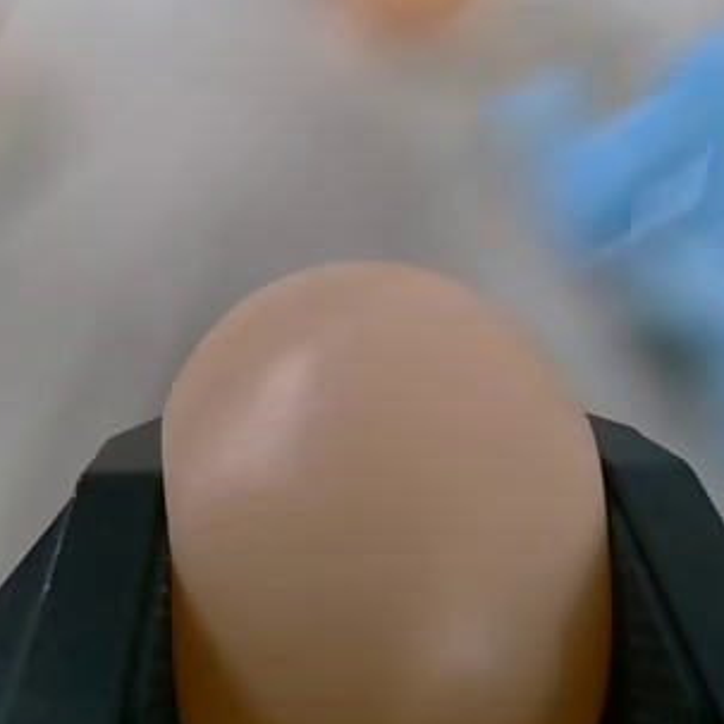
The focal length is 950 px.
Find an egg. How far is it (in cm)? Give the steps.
Position in the image: (385, 567)
Endpoints: (173, 586), (607, 558)
Apparent span = sqrt((607 - 173)^2 + (586 - 558)^2) = 435 px
Physical span: about 3.2 cm
Distance from the camera = focal length * physical span / apparent span = 950 * 3.2 / 435 = 7.0 cm
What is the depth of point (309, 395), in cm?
7.0
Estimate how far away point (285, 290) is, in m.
0.08
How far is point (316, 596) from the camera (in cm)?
6.5
